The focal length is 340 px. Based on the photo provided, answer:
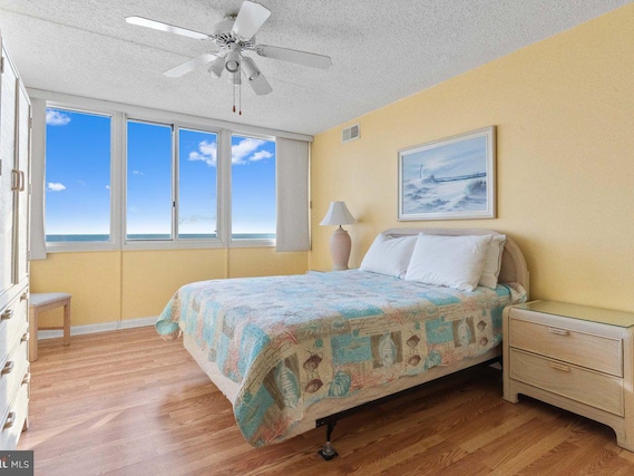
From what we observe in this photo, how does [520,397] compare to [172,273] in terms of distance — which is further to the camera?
[172,273]

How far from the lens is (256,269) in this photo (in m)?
4.69

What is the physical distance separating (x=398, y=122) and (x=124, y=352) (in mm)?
3545

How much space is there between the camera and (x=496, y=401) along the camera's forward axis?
2.21m

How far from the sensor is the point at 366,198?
413 centimetres

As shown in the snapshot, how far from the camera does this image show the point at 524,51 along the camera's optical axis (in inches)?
101

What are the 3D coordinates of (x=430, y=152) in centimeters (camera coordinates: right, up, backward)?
(110, 83, -327)

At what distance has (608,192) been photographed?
7.09 feet

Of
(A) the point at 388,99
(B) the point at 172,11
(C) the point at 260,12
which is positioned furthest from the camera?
(A) the point at 388,99

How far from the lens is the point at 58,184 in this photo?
11.8 feet

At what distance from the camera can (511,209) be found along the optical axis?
2.70 meters

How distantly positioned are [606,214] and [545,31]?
1.32 m

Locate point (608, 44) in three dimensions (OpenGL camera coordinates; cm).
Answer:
(185, 123, -215)

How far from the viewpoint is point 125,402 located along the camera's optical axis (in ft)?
7.08

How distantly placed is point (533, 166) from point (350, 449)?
233 cm

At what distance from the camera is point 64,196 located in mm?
3612

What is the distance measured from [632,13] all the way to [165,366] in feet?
13.2

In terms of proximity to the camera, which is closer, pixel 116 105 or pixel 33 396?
pixel 33 396

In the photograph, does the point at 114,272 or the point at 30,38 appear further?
the point at 114,272

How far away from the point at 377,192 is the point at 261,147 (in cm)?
192

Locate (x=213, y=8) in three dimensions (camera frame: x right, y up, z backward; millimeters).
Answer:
(-647, 1431, -2090)

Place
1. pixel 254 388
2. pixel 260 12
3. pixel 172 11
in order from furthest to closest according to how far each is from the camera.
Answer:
pixel 172 11 > pixel 260 12 > pixel 254 388

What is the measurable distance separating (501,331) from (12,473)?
2.65 m
